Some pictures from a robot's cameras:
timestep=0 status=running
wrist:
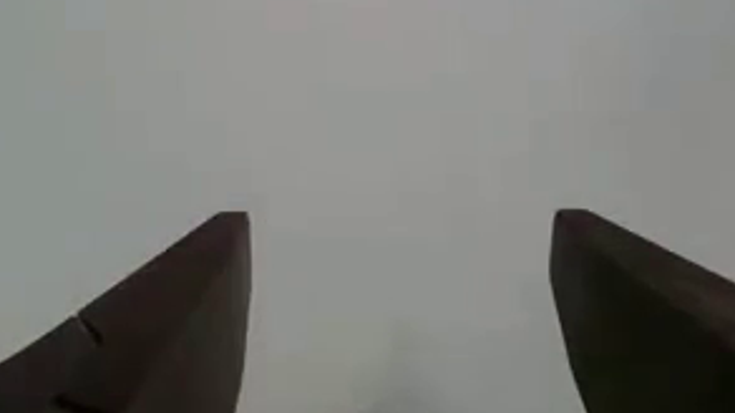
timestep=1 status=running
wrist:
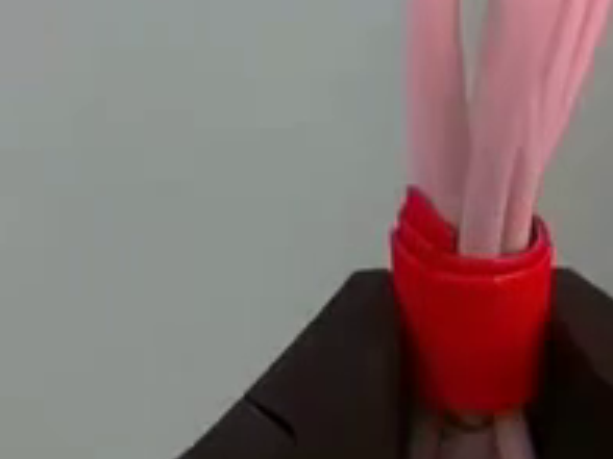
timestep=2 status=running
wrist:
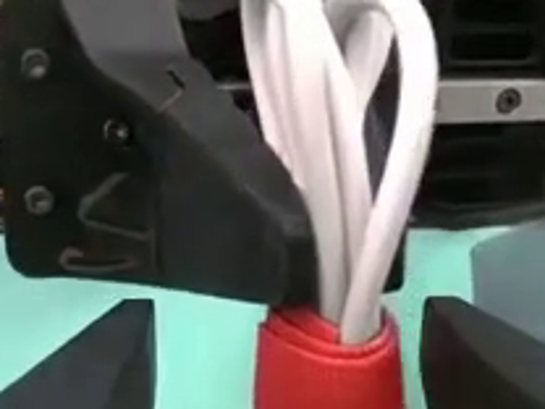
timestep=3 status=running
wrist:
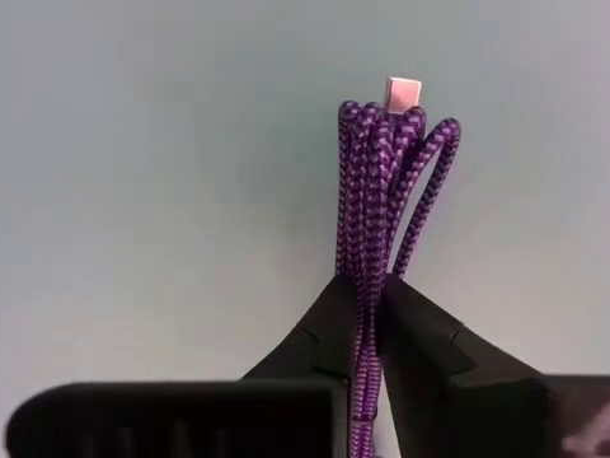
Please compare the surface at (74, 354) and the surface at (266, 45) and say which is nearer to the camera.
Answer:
the surface at (266, 45)
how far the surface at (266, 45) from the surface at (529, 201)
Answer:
approximately 81 millimetres
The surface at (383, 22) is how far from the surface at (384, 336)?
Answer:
approximately 74 millimetres
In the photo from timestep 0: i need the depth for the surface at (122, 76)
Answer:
approximately 228 millimetres
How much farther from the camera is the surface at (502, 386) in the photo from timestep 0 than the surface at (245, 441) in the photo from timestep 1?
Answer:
125 millimetres
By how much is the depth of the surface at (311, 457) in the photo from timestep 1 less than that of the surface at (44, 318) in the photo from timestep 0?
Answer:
141 millimetres
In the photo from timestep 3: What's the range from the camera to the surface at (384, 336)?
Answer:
approximately 91 millimetres
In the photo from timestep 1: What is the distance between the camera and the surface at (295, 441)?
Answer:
approximately 70 millimetres
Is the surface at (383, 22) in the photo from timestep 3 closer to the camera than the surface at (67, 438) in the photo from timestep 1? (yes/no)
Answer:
yes
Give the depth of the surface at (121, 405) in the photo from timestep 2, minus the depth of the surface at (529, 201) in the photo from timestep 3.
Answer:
-29 millimetres
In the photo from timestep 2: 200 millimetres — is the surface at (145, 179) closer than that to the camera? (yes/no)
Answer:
yes
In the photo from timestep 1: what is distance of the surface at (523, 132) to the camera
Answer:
approximately 88 millimetres
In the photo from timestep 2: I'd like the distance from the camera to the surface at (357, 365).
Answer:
approximately 97 millimetres
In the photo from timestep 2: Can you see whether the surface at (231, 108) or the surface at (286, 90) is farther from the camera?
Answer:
the surface at (231, 108)
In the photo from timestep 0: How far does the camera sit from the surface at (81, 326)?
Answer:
approximately 73 millimetres
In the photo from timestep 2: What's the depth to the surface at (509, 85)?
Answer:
approximately 185 millimetres
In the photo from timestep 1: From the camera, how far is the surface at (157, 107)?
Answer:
approximately 269 millimetres
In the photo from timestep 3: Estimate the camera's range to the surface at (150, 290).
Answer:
approximately 135 millimetres
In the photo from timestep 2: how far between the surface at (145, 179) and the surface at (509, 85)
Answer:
approximately 90 millimetres
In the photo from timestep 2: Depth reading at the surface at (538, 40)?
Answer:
approximately 190 millimetres
